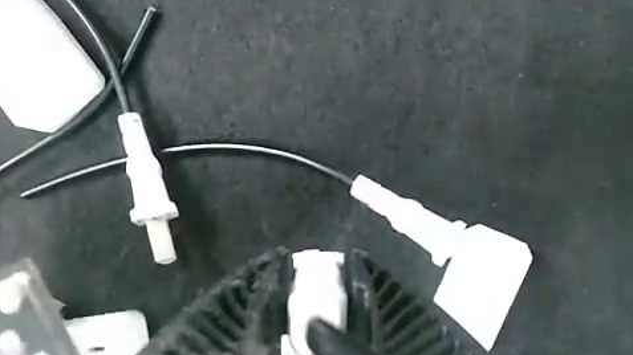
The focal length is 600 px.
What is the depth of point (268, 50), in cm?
20.8
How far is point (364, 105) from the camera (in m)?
0.20
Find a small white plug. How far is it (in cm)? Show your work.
Pixel: (316, 302)
Endpoints: (287, 307), (347, 315)
Span in the image = √((347 - 287)² + (315 - 307)²) = 61 px
Actual span ≈ 1.2 cm
Distance = focal length · actual span / span in the image = 600 · 1.2 / 61 = 11.8 cm
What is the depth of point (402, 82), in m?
0.20
